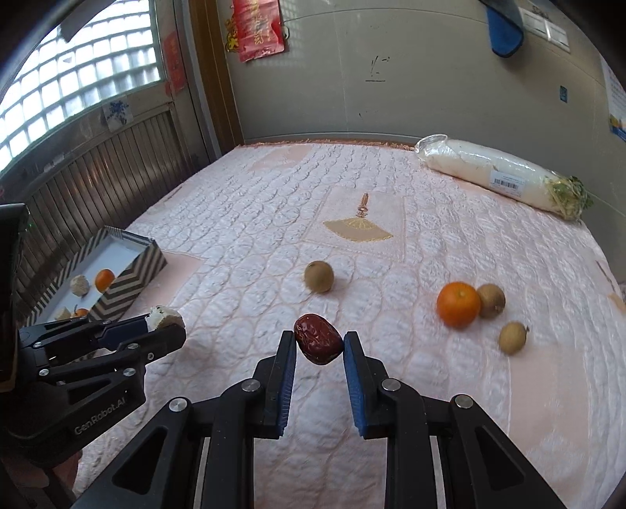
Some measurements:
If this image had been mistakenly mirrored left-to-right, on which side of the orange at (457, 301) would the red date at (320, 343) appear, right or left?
right
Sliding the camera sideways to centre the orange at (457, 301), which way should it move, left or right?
right
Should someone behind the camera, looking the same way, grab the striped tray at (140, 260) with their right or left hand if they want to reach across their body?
right
